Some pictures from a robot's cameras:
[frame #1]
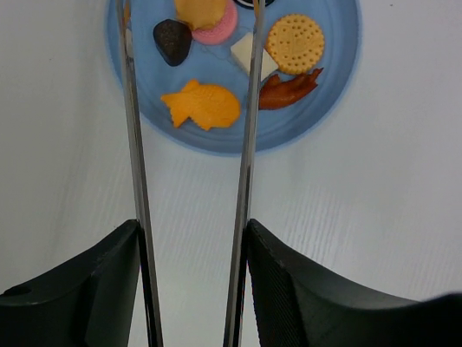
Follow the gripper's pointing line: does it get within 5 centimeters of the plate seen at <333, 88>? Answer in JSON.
{"value": false}

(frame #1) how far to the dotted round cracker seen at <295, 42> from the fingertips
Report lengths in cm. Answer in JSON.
{"value_cm": 20.1}

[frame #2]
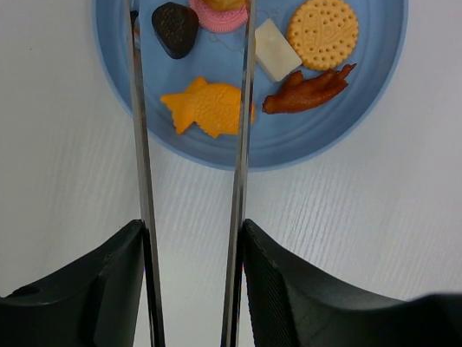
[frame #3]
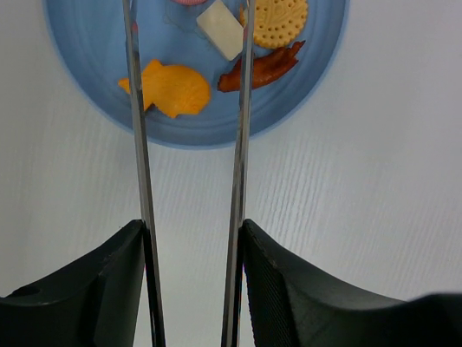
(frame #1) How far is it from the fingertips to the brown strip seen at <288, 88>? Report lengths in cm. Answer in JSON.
{"value_cm": 17.2}

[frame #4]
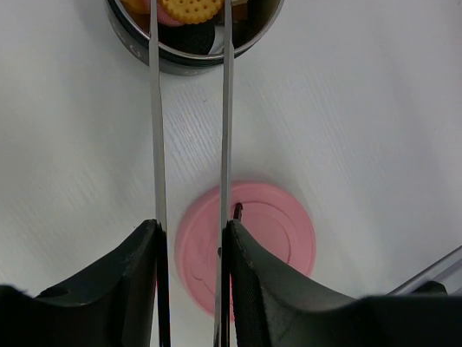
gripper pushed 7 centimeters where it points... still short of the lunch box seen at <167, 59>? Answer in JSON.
{"value": true}

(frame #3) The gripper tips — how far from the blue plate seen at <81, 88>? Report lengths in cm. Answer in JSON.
{"value_cm": 13.0}

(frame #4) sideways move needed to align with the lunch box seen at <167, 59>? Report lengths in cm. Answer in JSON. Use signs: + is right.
{"right_cm": -1.6}

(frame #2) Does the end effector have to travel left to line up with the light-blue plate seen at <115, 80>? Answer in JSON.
{"value": true}

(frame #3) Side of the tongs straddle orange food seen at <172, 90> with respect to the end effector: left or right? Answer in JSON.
{"value": "left"}

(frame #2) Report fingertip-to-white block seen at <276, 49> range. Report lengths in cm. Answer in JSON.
{"value_cm": 14.1}

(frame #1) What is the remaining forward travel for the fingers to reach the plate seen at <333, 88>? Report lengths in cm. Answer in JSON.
{"value_cm": 15.4}

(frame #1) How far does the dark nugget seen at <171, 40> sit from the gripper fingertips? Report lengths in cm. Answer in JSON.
{"value_cm": 17.3}

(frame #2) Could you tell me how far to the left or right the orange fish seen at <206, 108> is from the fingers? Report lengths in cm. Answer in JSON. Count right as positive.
{"right_cm": 1.0}

